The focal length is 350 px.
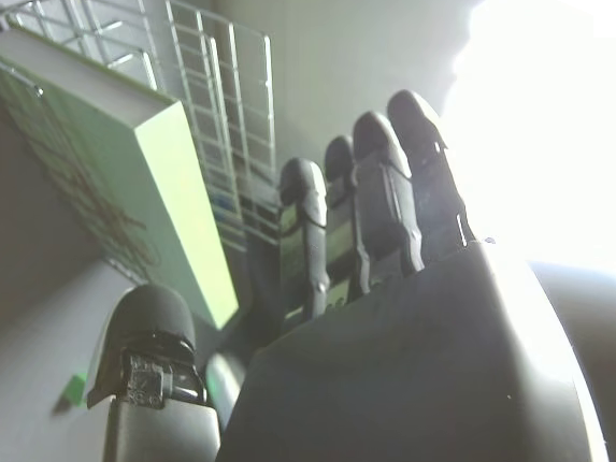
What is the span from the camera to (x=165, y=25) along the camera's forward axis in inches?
12.88

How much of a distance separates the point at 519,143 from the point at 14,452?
2.161 feet

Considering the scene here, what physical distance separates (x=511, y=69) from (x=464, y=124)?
0.069 metres

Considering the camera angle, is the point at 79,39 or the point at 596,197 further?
the point at 596,197

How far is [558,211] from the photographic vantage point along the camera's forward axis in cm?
41.3

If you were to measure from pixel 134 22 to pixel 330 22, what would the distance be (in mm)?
175

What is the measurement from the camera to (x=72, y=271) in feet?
1.217

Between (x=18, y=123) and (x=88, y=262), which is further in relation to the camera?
(x=88, y=262)

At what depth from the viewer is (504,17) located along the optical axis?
0.291 meters

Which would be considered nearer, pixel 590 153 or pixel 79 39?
pixel 79 39

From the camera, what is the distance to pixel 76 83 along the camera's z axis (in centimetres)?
17.8

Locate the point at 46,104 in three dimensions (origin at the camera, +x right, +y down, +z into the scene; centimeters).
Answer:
(-14.1, -6.9, 20.0)

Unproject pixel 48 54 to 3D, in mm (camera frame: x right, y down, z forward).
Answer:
(-140, -96, 199)

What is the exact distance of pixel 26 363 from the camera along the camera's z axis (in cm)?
36.9

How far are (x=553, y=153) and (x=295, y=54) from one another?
30.3 cm

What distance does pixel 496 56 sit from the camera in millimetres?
315

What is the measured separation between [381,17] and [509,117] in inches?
6.53

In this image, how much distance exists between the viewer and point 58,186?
12.22 inches

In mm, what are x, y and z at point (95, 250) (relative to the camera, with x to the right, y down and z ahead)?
(-222, 21, 384)

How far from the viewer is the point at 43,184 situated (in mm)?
308

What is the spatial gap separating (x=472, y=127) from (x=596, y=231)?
0.736 feet
